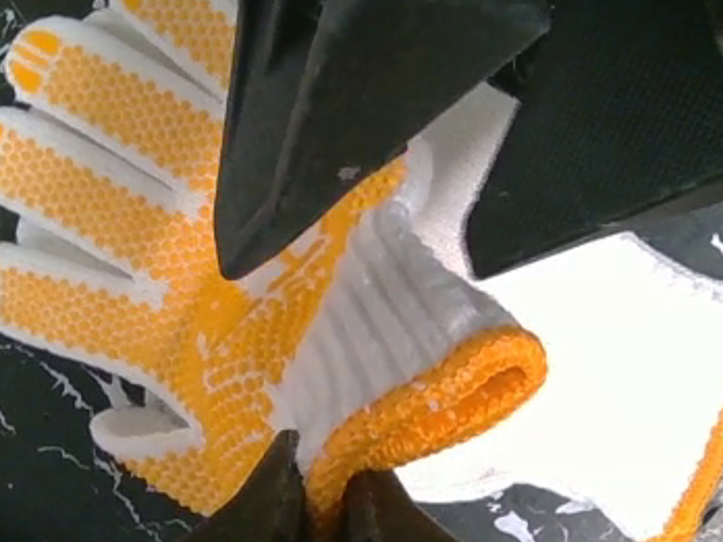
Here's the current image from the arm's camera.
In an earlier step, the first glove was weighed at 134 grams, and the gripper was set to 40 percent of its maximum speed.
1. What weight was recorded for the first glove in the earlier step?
The recorded weight of the first glove was 134 grams.
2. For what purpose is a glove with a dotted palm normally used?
Protecting the hands and improving grip
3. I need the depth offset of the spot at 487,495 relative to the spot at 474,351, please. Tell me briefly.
Around 12.8cm, I think.
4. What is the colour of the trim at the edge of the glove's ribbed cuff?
Orange
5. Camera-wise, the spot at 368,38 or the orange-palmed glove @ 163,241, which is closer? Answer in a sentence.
The spot at 368,38 is nearer.
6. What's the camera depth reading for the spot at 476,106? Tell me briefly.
Looks like 23.5cm.
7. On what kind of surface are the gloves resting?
The gloves are resting on a dark surface with white, vein-like markings.
